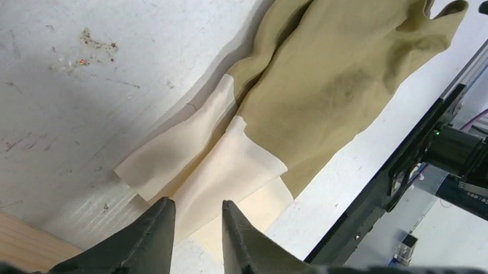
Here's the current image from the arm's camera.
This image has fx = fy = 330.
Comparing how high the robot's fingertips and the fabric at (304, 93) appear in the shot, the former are lower.
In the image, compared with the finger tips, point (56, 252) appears lower.
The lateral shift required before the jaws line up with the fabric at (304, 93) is 2.6 inches right.
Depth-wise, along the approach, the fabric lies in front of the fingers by 3.4 inches.
